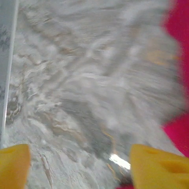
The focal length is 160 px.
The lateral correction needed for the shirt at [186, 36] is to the right.
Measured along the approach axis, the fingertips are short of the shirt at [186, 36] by 58 mm.
